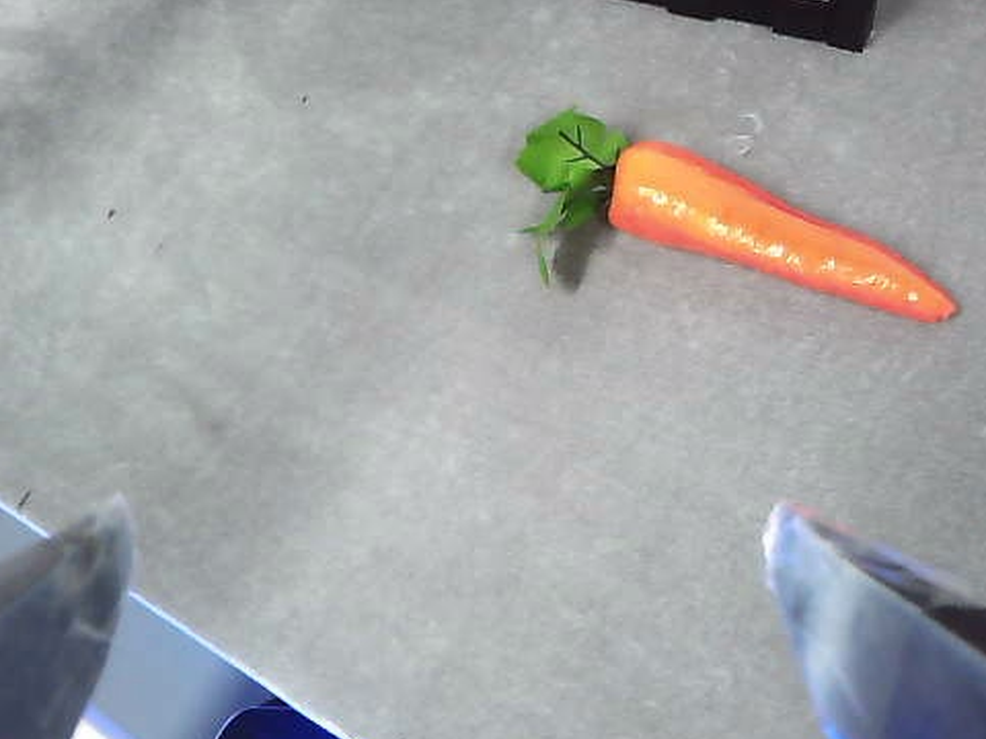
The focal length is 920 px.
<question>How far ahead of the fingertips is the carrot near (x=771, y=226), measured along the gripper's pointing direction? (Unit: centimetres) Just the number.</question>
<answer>24.1</answer>
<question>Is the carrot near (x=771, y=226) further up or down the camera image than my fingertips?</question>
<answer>up</answer>
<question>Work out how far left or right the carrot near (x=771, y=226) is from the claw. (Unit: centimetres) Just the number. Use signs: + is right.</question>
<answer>12.3</answer>
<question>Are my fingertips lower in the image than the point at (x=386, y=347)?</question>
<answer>yes</answer>
